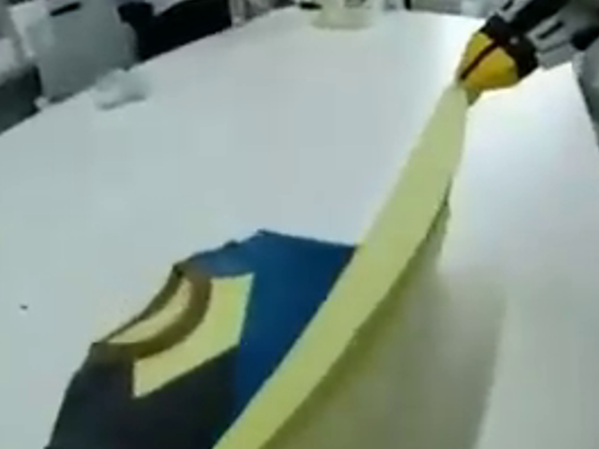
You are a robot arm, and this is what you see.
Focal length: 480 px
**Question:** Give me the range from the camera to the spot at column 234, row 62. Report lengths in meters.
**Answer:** 1.225

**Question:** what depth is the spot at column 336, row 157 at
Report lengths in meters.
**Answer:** 0.693

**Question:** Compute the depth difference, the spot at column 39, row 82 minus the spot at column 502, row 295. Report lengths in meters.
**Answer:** 2.080

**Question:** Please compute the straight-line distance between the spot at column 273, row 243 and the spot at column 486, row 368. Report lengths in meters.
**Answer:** 0.255

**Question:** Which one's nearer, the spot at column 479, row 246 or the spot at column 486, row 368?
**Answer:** spot at column 486, row 368

